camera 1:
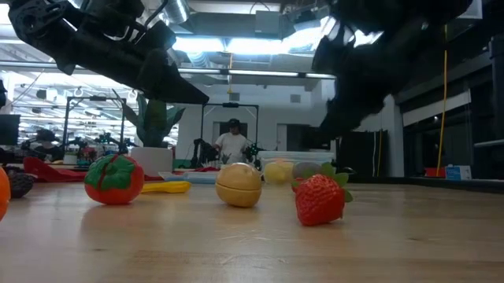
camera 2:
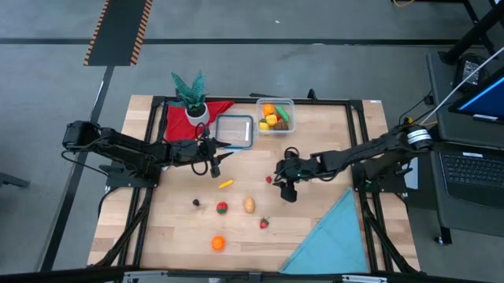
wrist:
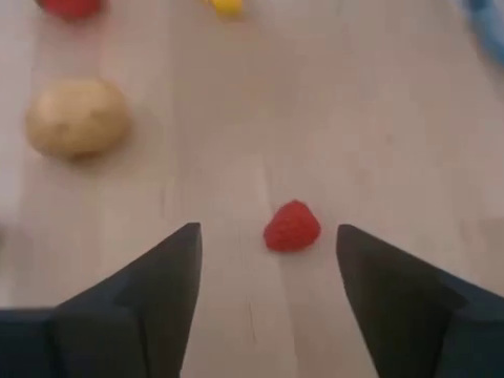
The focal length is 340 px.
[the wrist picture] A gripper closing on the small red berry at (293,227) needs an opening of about 1.1 in.
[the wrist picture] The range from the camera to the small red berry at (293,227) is 6.4 in.
